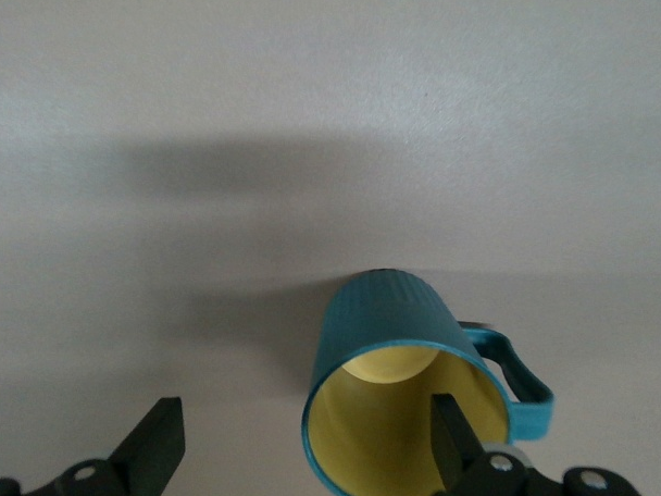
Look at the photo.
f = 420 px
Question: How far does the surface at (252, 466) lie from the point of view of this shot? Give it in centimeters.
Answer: Its depth is about 27.7 cm.

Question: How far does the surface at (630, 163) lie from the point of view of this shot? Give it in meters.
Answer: 0.221 m, roughly.

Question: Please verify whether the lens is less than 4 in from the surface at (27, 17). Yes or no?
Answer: No.

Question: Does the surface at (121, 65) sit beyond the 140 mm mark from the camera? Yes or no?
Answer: Yes.

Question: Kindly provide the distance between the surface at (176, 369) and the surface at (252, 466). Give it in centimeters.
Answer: About 8.4 cm, straight-line.

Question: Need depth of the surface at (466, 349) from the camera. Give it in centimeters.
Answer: Depth: 16.6 cm.

